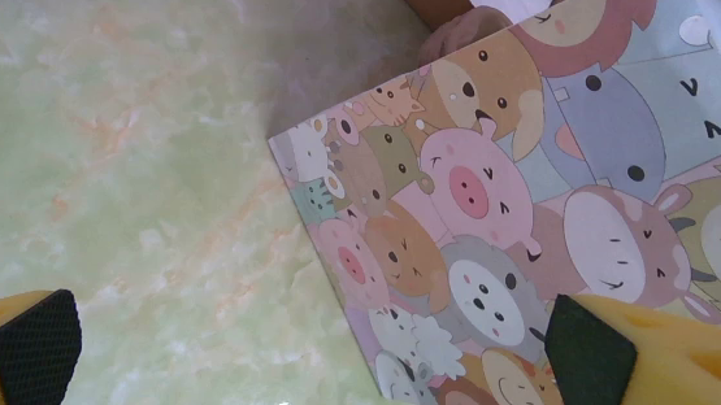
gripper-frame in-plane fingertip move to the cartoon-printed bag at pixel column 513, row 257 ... 3.7 inches right; 3.8 inches down
